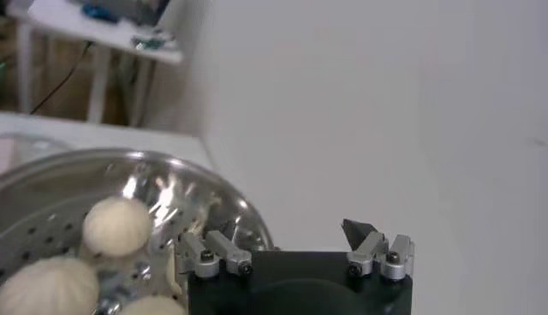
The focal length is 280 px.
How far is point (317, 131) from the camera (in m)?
0.51
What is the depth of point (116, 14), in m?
0.85
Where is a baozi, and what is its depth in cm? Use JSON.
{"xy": [116, 227], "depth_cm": 32.0}
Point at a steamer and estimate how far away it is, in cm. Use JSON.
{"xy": [50, 172], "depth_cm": 31.8}
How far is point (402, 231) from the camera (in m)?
0.38
